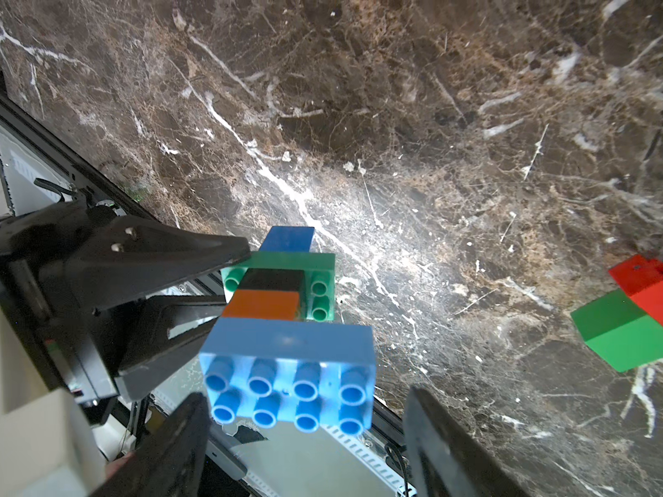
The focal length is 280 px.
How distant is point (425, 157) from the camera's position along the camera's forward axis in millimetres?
229

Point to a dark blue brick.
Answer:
[288, 239]

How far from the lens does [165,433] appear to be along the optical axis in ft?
0.228

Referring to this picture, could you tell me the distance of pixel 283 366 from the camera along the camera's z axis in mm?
88

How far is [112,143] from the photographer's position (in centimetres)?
34.5

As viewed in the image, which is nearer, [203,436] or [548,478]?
[203,436]

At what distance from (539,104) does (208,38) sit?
26.9 cm

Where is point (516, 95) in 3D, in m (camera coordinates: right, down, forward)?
(0.122, -0.095, 0.196)

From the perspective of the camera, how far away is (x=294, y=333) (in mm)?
98

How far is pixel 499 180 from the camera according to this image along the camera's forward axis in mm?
220

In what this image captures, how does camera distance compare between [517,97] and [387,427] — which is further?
[387,427]

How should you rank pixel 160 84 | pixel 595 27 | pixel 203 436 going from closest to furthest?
1. pixel 203 436
2. pixel 595 27
3. pixel 160 84

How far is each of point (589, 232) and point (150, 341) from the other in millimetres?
301

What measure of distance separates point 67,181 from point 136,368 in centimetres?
44.0

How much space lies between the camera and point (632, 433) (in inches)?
10.75

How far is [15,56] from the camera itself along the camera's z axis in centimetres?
33.9

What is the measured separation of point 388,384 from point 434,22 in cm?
34.3

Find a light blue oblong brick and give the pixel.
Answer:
(290, 375)

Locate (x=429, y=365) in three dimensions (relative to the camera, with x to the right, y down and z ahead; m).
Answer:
(0.107, 0.120, 0.320)
